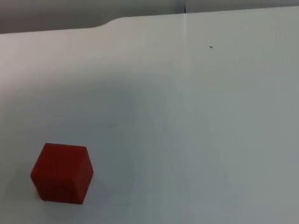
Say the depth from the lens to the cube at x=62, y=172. Its depth is about 42.1 centimetres.
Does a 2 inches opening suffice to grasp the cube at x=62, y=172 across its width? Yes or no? No.
